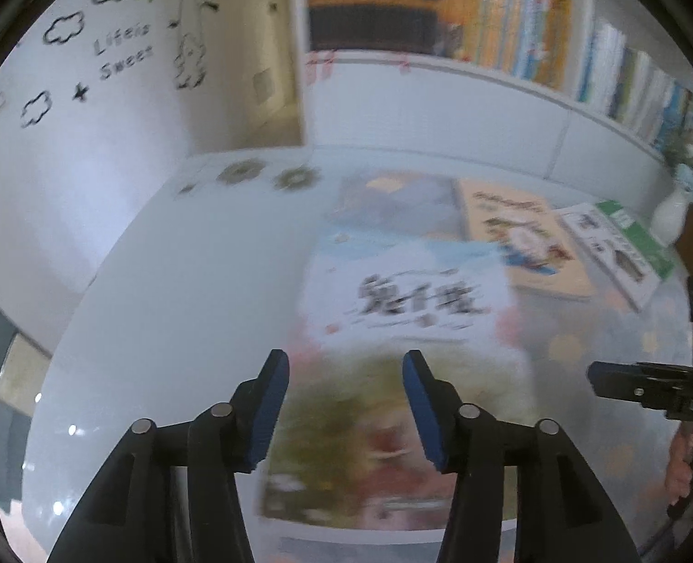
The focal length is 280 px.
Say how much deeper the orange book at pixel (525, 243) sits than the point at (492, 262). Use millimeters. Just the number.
90
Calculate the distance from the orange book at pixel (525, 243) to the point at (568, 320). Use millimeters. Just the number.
119
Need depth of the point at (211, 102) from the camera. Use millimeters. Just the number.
1583
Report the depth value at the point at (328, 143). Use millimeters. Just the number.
482
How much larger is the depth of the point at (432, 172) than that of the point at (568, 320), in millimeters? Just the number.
192
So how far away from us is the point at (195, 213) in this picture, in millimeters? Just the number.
372
